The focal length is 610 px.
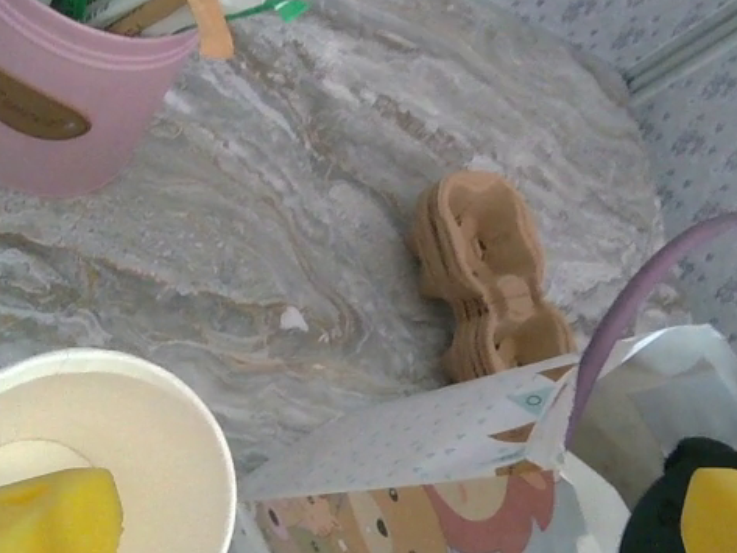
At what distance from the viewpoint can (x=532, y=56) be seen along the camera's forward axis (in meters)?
0.754

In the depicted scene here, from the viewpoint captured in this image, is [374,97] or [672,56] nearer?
[374,97]

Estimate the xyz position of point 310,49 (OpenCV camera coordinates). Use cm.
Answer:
(-5.0, -19.9, 53.4)

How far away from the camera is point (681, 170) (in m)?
0.884

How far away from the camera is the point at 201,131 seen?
0.442 m

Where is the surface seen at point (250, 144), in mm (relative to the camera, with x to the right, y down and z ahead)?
(-89, -100, 463)

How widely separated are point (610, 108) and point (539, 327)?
479 millimetres

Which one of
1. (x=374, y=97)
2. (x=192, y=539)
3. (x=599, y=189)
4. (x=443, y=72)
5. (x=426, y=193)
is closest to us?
(x=192, y=539)

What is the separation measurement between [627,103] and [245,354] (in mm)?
721

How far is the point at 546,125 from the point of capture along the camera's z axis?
720 mm

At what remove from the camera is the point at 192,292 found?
399 millimetres

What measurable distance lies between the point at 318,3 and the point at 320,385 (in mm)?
351

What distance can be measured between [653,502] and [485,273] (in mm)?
368

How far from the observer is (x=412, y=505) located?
0.209 meters

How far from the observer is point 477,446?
0.201m

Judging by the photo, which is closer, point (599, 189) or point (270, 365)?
point (270, 365)

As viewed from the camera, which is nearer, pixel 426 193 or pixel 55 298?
pixel 55 298

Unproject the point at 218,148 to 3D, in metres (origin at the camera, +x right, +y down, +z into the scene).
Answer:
(-0.108, -0.092, 0.445)

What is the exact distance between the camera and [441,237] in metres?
0.452

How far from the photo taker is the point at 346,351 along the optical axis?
45.2cm

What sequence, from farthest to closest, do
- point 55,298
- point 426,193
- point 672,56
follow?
point 672,56 > point 426,193 > point 55,298

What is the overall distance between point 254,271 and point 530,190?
35.2 cm

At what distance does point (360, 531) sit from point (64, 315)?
8.46 inches
